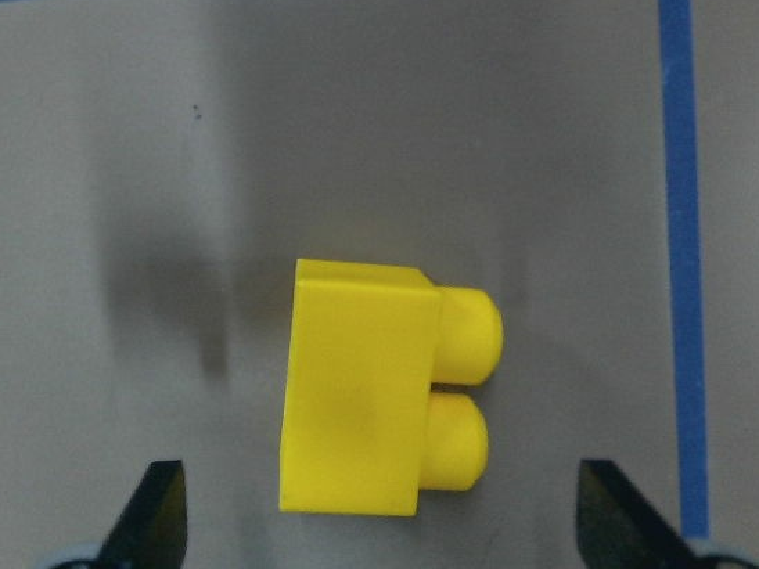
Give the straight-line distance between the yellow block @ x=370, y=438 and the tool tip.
Roughly 0.012m

